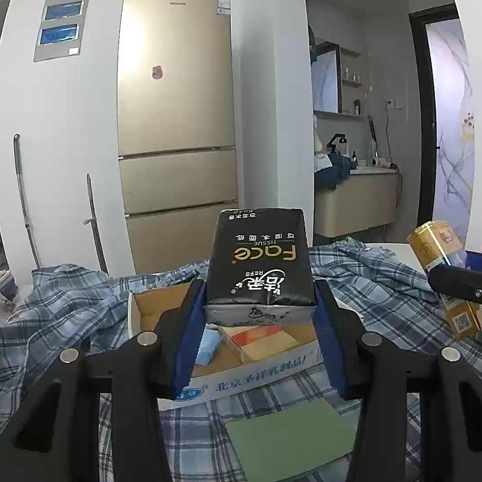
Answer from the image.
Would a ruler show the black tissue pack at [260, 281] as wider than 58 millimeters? No.
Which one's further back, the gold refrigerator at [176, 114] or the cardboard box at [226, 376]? gold refrigerator
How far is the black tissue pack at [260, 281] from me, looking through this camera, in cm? 11.0
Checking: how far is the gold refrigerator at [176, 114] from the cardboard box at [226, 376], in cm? 108.1
